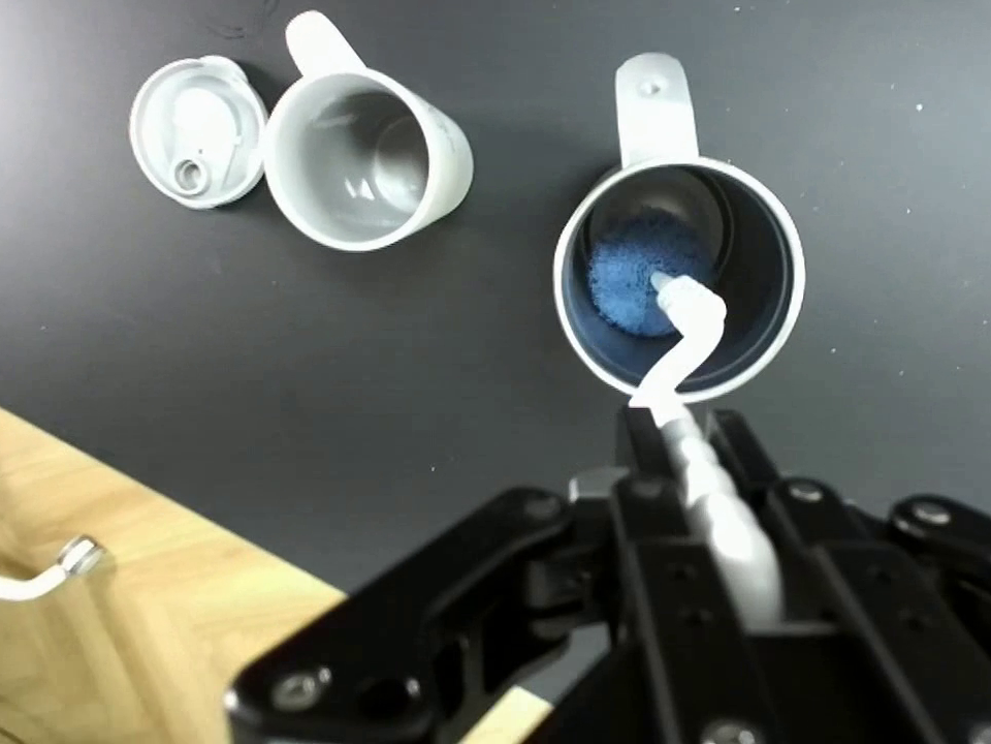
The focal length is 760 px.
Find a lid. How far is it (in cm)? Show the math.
Position in the image: (197, 110)
Edges: (197, 59), (197, 208)
Size in the image = 208 - 59 = 149 px
Actual size ≈ 9.1 cm
Depth = focal length × actual size / size in the image = 760 × 9.1 / 149 = 46.4 cm
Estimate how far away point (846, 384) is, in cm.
49.5
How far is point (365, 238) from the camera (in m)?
0.39
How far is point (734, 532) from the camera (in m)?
0.12
